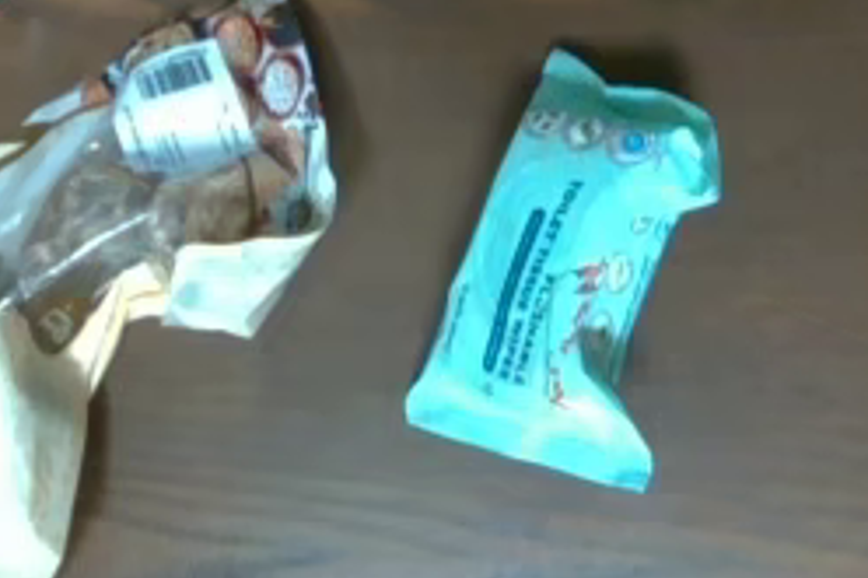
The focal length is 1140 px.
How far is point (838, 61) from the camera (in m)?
0.36
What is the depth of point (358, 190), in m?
0.38
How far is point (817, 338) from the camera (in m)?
0.35
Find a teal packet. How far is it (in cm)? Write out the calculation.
Position in the image: (614, 152)
Edges: (520, 457), (664, 96)
Span in pixels = √((664 − 520)² + (457 − 96)²) = 389 px
True span ≈ 11.2 cm
Distance = focal length × true span ÷ span in pixels = 1140 × 11.2 ÷ 389 = 32.8 cm
